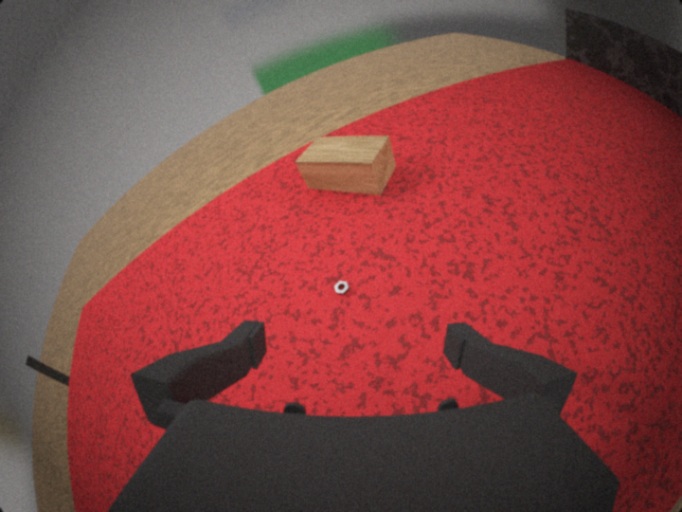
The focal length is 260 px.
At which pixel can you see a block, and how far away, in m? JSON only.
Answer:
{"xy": [348, 164], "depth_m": 0.238}

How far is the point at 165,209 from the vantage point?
2220mm

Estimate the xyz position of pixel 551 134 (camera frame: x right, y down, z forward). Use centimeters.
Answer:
(27.0, -15.6, 23.6)

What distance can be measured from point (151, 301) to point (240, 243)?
15.3 cm

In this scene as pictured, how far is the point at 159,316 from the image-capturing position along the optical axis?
0.255 m

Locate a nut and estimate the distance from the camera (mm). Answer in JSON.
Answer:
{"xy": [340, 285], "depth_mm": 204}

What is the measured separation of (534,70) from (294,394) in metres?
0.711

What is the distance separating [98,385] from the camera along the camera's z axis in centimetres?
22.2

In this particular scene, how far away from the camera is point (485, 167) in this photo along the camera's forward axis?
235 millimetres

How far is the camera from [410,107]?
357 mm

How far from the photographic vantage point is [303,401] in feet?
0.523

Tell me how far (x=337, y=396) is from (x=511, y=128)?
35.4 centimetres

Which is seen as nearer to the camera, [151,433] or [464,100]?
[151,433]

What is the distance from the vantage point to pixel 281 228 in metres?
0.270

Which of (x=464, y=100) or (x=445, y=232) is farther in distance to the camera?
(x=464, y=100)

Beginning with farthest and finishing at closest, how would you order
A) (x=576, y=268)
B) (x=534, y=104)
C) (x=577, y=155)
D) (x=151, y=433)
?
(x=534, y=104)
(x=577, y=155)
(x=151, y=433)
(x=576, y=268)

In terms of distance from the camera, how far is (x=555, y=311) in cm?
13.7

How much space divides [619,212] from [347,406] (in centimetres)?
30.0

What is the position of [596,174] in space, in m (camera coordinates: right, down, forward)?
(0.279, -0.088, 0.181)
